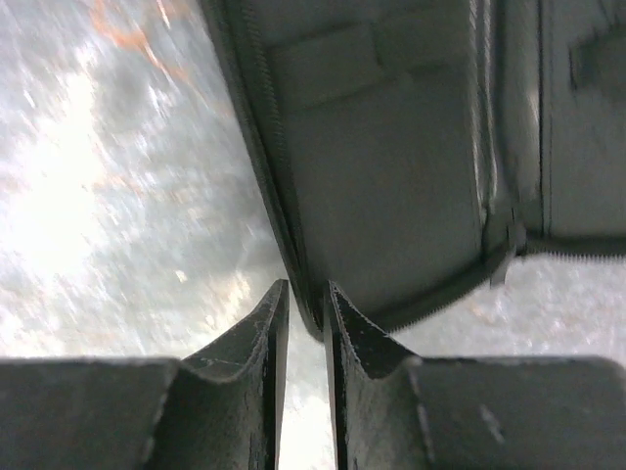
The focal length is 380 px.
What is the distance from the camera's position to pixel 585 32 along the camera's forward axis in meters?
0.147

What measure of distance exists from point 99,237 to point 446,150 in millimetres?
142

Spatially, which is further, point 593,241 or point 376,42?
point 593,241

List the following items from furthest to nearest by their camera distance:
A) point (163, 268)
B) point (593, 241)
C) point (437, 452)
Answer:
point (593, 241) → point (163, 268) → point (437, 452)

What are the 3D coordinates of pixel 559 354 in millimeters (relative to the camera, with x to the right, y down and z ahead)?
(150, 72, 229)

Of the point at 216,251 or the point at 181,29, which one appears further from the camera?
the point at 216,251

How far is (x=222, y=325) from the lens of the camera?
0.555ft

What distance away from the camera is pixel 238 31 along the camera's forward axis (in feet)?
0.415

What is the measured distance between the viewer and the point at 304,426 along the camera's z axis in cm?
20.1

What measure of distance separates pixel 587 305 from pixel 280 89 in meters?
0.212

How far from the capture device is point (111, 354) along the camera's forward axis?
0.531ft

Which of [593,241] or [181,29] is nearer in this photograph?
[181,29]

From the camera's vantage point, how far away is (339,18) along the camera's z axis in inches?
5.12

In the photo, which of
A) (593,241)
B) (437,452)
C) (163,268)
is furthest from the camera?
(593,241)

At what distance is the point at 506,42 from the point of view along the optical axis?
0.485 ft

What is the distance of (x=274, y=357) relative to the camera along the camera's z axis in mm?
78

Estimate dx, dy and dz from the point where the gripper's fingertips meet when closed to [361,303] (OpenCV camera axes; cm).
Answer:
(2.4, 0.9, 2.3)

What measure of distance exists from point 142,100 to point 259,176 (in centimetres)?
4.8

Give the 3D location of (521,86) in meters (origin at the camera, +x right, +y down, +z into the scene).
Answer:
(0.087, -0.062, 0.156)

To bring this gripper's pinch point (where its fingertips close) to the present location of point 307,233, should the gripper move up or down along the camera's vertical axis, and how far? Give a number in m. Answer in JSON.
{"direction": "up", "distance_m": 0.022}

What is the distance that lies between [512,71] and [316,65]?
0.082m

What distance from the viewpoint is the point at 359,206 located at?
156 mm

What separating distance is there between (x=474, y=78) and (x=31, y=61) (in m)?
0.156

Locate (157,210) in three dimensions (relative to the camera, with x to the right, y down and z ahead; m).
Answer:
(-0.059, -0.010, 0.146)

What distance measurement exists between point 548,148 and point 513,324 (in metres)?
0.098

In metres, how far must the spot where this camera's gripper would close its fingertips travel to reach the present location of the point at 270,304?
0.035

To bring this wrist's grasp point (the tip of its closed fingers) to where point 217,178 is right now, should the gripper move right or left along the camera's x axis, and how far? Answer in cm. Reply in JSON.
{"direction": "left", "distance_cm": 3.4}
